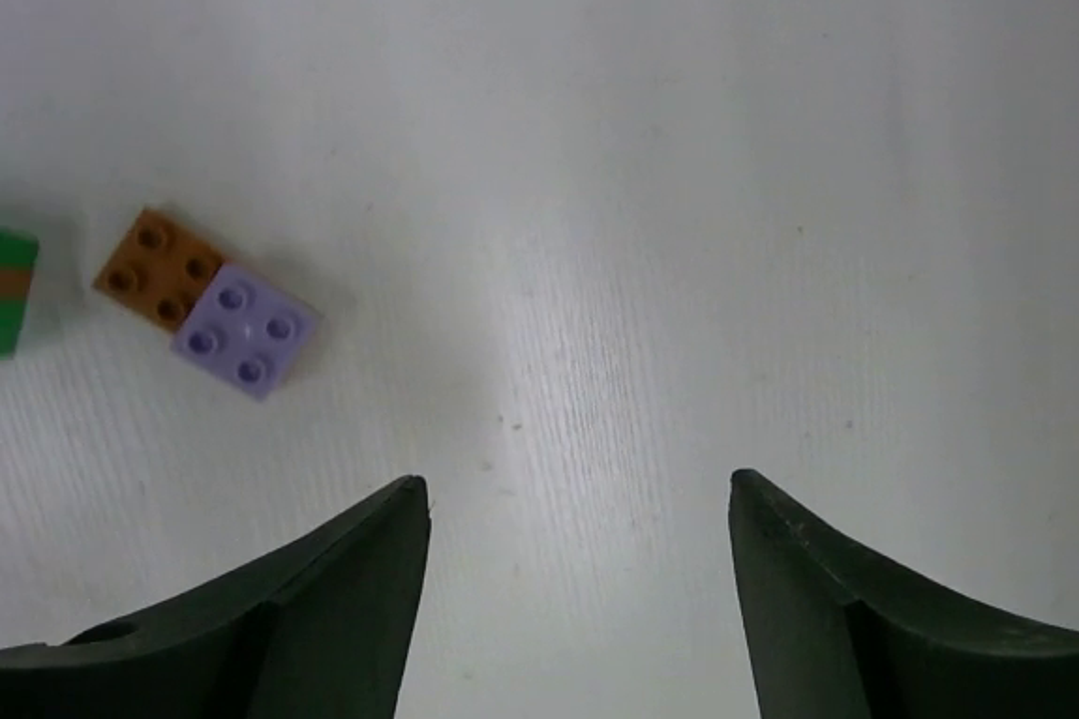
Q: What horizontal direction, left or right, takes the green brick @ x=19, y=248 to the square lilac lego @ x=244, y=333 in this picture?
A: right
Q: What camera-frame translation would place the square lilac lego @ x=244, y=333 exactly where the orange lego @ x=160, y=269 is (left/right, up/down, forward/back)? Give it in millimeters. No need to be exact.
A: left: 33 millimeters, up: 22 millimeters, forward: 12 millimeters
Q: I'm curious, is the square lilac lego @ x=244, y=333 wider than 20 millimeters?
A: yes
